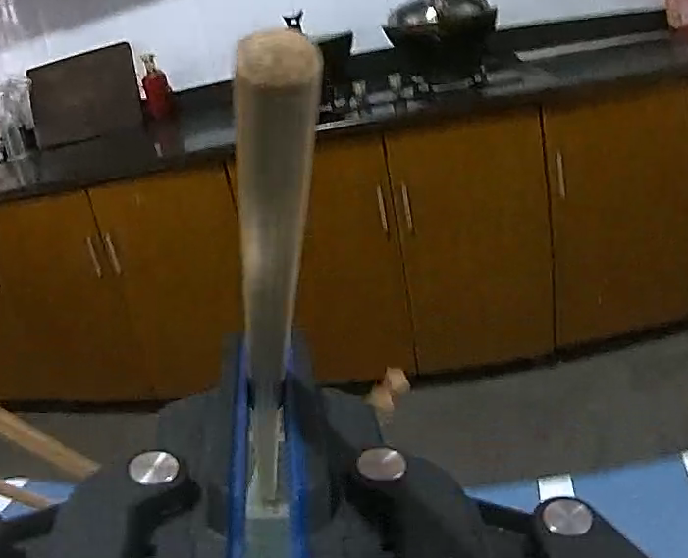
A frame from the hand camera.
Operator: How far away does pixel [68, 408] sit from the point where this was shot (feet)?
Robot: 6.0ft
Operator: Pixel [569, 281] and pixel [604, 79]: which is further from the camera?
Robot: pixel [569, 281]
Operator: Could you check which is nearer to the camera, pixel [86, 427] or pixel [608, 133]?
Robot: pixel [608, 133]
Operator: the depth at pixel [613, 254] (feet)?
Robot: 4.8ft
